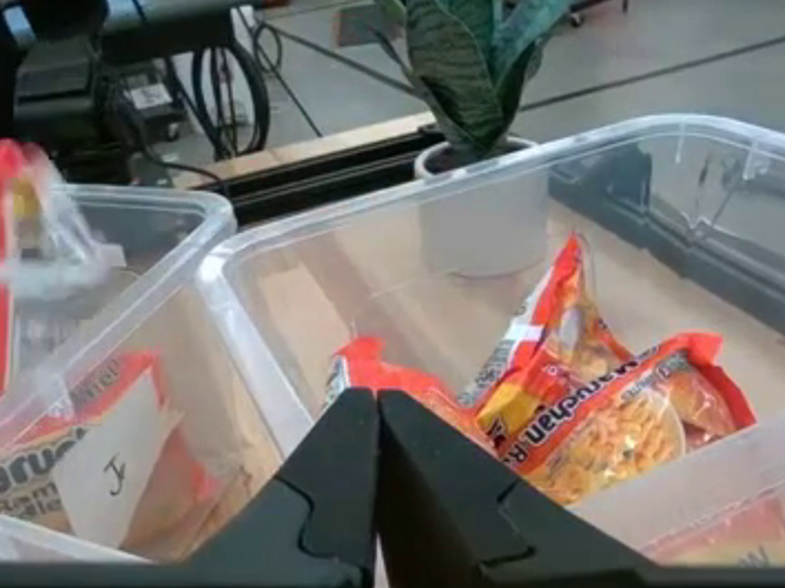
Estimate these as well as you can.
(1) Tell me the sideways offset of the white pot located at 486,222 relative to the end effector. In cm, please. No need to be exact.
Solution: right 8 centimeters
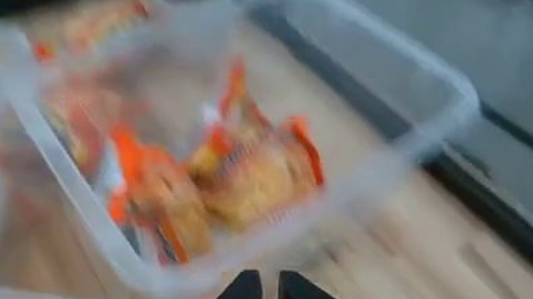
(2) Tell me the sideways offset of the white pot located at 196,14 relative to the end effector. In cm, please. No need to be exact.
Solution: left 3 centimeters
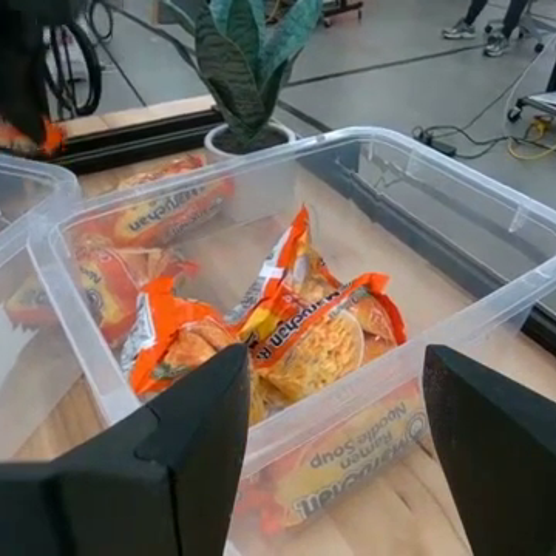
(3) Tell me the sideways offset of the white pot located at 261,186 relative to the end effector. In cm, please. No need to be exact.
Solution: left 3 centimeters
